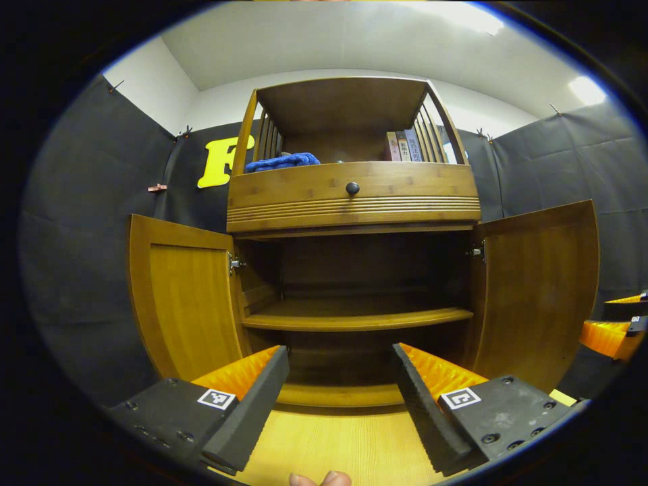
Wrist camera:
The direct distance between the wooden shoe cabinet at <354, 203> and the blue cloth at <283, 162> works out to 9.0 in.
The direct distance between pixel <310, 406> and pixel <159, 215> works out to 44.5 in.
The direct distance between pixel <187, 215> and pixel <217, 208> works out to 7.1 in.
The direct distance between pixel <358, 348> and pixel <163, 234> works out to 33.1 in.
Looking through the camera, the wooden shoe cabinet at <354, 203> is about 16.7 in away.
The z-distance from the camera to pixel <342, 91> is 22.2 in.
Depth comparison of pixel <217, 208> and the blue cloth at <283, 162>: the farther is pixel <217, 208>.
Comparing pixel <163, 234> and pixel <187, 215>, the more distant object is pixel <187, 215>.
